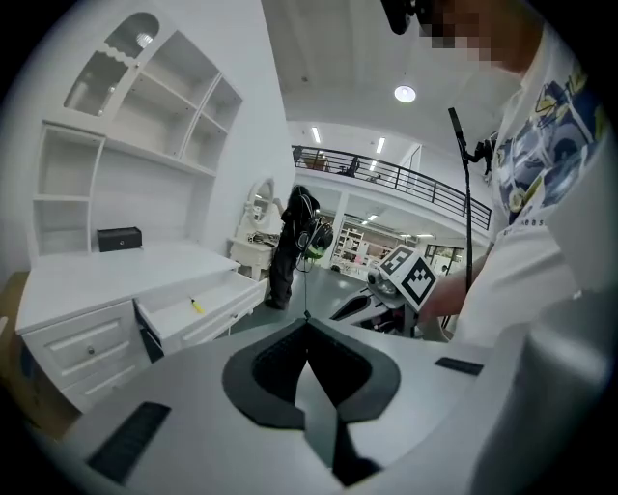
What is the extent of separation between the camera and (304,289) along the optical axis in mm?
2623

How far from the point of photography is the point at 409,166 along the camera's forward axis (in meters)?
4.033

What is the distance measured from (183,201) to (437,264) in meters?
8.039

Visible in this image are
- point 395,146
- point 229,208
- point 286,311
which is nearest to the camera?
point 229,208

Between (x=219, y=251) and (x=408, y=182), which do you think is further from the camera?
(x=408, y=182)

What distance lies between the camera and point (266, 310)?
1686 mm

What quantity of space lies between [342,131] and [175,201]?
5.291 m

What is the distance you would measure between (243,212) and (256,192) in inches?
10.54

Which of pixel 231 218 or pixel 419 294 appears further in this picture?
pixel 231 218

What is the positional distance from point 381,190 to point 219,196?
3877 millimetres

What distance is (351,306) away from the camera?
0.806ft

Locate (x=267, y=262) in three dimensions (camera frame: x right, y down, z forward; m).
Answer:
(-0.403, 0.149, 1.493)

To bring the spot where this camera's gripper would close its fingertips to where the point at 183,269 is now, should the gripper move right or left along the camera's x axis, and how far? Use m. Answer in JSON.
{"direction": "left", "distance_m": 0.537}

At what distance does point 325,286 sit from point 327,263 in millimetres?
1551

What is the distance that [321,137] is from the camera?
4.342 meters

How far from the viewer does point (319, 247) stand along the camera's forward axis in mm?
1458

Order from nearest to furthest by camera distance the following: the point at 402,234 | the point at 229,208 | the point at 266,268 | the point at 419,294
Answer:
the point at 419,294 → the point at 229,208 → the point at 266,268 → the point at 402,234

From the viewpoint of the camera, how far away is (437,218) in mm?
3405

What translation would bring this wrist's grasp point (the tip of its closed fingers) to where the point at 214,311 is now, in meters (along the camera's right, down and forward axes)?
(-0.297, 0.147, 0.285)

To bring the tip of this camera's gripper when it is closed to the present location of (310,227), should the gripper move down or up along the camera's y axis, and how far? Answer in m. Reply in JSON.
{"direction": "up", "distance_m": 0.258}

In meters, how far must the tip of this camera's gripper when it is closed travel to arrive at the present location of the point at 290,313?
1.868

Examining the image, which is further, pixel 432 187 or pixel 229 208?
pixel 432 187

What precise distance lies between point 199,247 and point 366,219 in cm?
582.7

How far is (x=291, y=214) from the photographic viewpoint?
1464 millimetres

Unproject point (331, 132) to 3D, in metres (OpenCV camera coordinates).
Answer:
(0.861, -3.943, 4.180)

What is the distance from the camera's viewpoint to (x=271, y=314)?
164.6cm

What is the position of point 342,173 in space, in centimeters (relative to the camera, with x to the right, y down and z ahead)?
(107.5, -224.6, 402.8)
